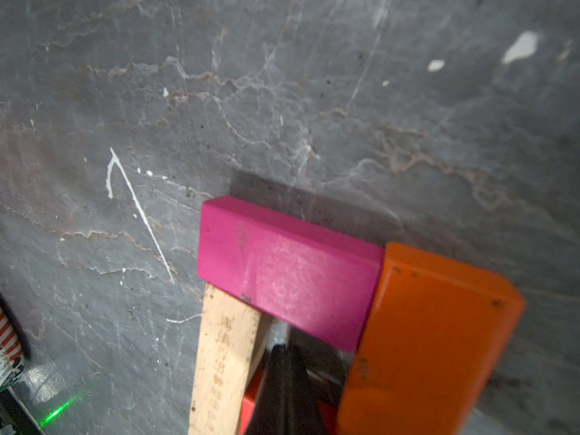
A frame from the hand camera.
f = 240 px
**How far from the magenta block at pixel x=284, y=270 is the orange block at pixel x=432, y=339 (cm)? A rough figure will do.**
4 cm.

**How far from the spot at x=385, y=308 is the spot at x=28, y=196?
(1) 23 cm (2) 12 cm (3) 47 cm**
(1)

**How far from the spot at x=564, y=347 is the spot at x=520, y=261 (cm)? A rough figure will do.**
2 cm.

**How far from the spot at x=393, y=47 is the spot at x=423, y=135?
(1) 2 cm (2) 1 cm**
(1)

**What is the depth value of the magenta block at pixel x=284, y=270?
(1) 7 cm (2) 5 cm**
(1)

